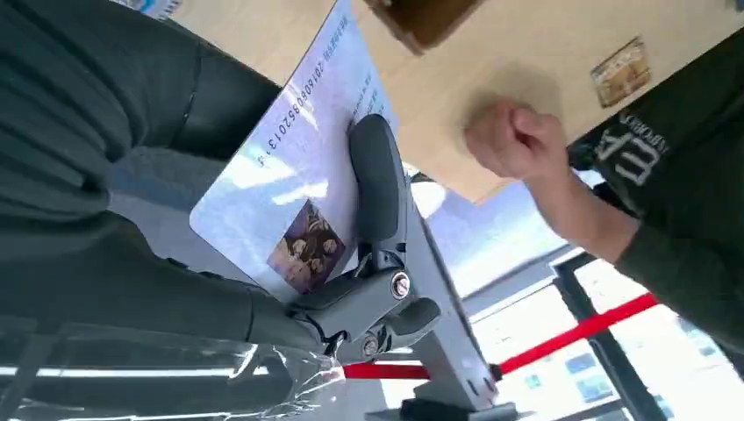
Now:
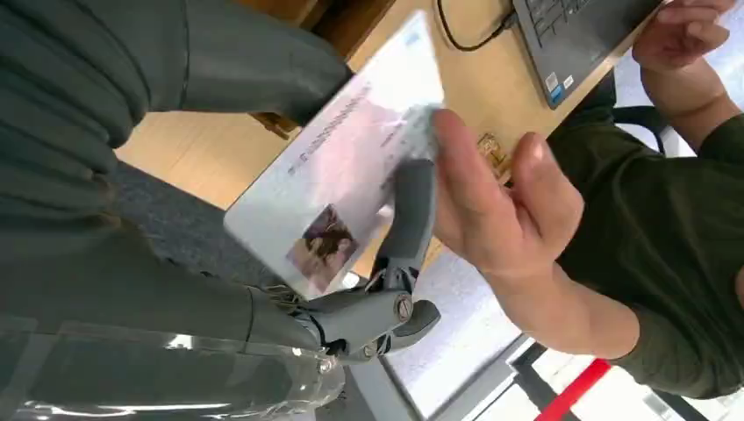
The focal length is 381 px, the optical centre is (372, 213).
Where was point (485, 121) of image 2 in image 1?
[639, 23]
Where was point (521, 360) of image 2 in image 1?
[565, 265]
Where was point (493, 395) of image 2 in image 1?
[527, 290]
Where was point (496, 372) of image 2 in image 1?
[535, 272]
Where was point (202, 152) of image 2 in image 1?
[297, 40]
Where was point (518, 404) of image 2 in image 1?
[549, 303]
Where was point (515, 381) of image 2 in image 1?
[553, 283]
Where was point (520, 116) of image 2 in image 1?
[689, 18]
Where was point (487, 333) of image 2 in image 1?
[536, 235]
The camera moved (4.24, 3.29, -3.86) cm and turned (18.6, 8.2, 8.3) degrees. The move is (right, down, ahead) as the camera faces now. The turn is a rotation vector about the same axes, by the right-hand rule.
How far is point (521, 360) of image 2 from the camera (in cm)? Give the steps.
Same point in image 1: (565, 265)
Lens distortion: small
Without the rotation = (565, 265) rotated by (-18.6, -8.2, -8.3) degrees = (529, 367)
Shift in x = 529 - 521 = 8 px, too small to triangulate
Estimated depth ≈ 313.3 cm
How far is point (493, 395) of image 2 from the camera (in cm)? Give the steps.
Same point in image 1: (527, 290)
Lens distortion: small
Without the rotation = (527, 290) rotated by (-18.6, -8.2, -8.3) degrees = (499, 402)
Shift in y = 402 - 395 = 7 px, too small to triangulate
Estimated depth ≈ 308.5 cm
